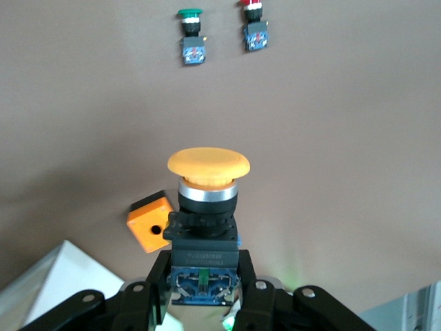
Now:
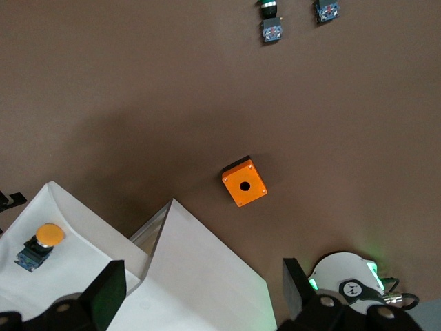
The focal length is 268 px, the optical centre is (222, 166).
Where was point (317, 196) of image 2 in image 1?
[238, 232]
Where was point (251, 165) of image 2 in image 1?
[164, 206]
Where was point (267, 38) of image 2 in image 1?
[188, 60]
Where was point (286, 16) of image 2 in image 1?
[211, 36]
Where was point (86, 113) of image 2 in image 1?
out of view
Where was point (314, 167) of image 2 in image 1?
[236, 203]
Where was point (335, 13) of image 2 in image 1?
[264, 43]
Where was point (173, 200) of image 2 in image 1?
[66, 243]
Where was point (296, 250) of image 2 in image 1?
hidden
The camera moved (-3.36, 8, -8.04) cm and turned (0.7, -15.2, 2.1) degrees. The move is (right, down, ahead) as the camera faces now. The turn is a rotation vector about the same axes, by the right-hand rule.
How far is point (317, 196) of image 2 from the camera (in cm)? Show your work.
Match in image 1: (238, 232)
Lens distortion: small
Without the rotation = (238, 232) rotated by (-0.7, 15.2, -2.1) degrees = (315, 237)
Parallax in y = 237 - 196 = 41 px
Pixels from centre = 237 - 166 = 71 px
Depth = (focal length × move down - pixels from centre × move ahead) / parallax = (268 × 8 - 71 × (-8.04)) / 41 = (2144 - (-570.84)) / 41 = 2714.84 / 41 = 66.2 cm
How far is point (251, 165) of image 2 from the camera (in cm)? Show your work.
Match in image 1: (164, 206)
Lens distortion: small
Without the rotation = (164, 206) rotated by (-0.7, 15.2, -2.1) degrees = (237, 209)
Parallax in y = 209 - 165 = 44 px
Pixels from centre = 209 - 166 = 43 px
Depth = (focal length × move down - pixels from centre × move ahead) / parallax = (268 × 8 - 43 × (-8.04)) / 44 = (2144 - (-345.72)) / 44 = 2489.72 / 44 = 56.6 cm
